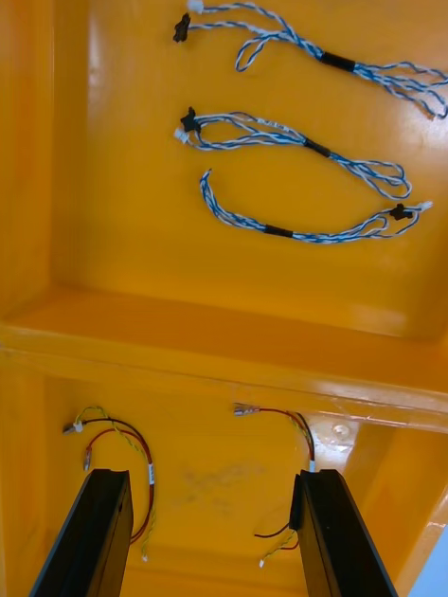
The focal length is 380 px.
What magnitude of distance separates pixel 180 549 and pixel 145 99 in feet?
1.33

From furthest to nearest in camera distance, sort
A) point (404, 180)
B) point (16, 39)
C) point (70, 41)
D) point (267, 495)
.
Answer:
1. point (267, 495)
2. point (404, 180)
3. point (70, 41)
4. point (16, 39)

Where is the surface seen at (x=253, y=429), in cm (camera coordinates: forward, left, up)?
(32.0, -2.5, -11.2)

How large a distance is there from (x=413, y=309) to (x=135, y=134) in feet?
0.76

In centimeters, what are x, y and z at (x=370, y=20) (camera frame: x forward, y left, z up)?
(21.3, -8.4, 15.9)

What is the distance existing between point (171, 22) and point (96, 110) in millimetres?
67

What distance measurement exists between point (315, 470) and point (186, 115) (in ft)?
1.01

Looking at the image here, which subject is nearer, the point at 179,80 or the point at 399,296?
the point at 179,80

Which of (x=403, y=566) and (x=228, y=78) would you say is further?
(x=403, y=566)

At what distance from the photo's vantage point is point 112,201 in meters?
0.25

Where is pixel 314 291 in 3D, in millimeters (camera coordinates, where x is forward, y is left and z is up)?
(274, -66, 5)

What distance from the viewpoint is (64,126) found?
0.23 meters

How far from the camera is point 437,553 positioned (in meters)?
0.38

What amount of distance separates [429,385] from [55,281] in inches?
10.40

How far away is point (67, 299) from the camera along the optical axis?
0.26m

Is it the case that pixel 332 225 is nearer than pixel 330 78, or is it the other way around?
pixel 330 78

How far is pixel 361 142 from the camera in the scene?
0.24m

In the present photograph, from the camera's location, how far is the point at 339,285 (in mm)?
273

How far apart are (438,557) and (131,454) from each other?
33.8 centimetres

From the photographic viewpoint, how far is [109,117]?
232 mm

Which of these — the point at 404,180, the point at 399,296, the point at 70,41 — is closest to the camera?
the point at 70,41

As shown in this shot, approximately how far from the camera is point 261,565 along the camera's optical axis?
1.247 feet

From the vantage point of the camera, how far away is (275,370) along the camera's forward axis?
22.7cm
